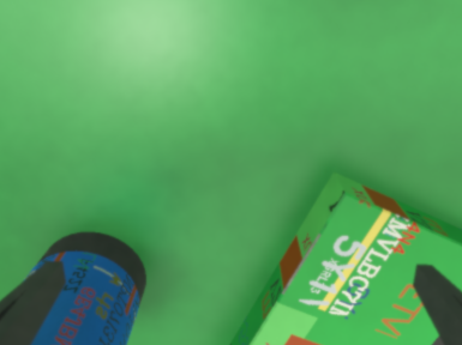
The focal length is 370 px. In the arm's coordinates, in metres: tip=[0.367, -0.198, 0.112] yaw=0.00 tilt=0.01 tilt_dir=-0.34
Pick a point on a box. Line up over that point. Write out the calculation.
Box: at (360, 308)
Spot straight below the gripper: (240, 171)
Error right in the picture ≈ 0.056 m
Error up in the picture ≈ -0.058 m
Picture right, in the arm's axes = (cos(yaw), sin(yaw)) = (cos(0.00), sin(0.00)) = (1.000, 0.000)
Picture up, in the arm's axes = (-sin(yaw), cos(yaw)) = (0.000, 1.000)
Move = error right * picture right + error up * picture up = 0.056 * (1.000, 0.000) + (-0.058) * (0.000, 1.000) = (0.056, -0.058) m
Target = tip + move = (0.367, -0.198) + (0.056, -0.058) = (0.423, -0.256) m
Distance to move = sqrt(0.056^2 + (-0.058)^2) = 0.081 m
Lined up already (within 0.02 m)? 0.081 >= 0.02, so no
